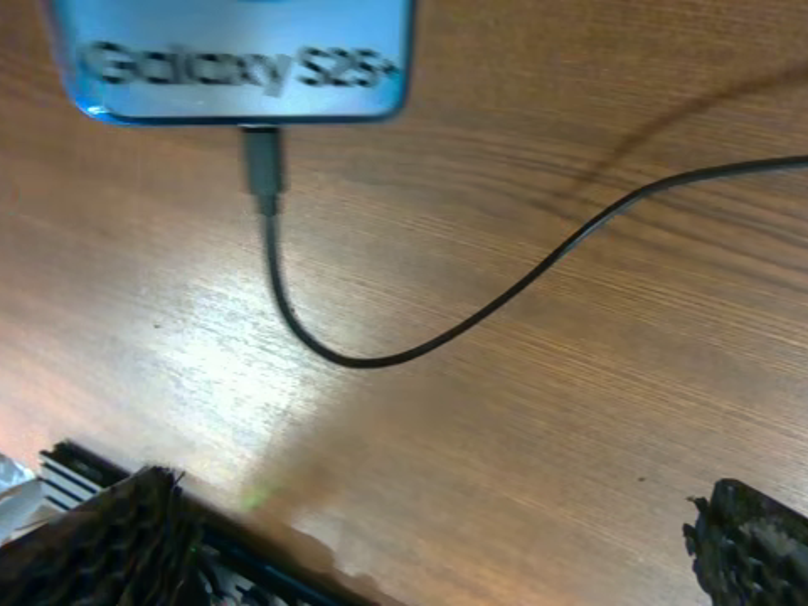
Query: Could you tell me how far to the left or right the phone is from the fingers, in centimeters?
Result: Probably 6.1 cm to the left.
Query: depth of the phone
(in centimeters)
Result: About 11.9 cm.
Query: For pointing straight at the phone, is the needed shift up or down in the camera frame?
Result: Needs to go up.
